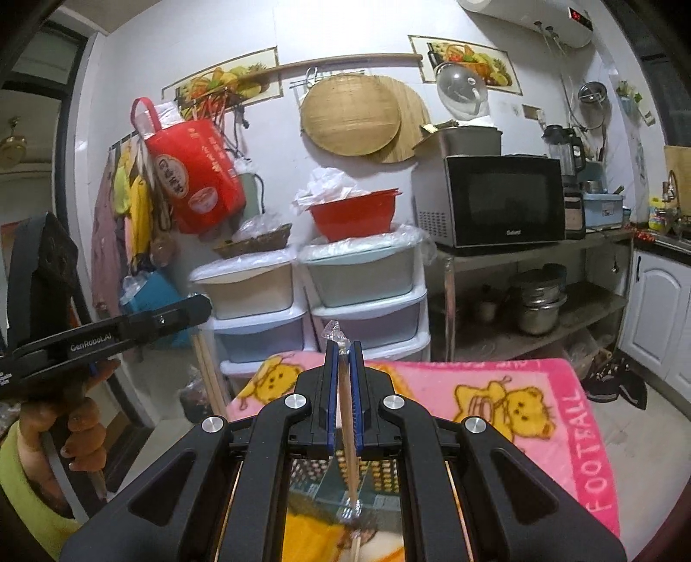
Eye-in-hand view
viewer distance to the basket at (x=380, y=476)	29 cm
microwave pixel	(x=505, y=201)
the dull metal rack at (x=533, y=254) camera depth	67 cm
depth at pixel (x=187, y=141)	66 cm
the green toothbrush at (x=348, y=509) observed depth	not visible
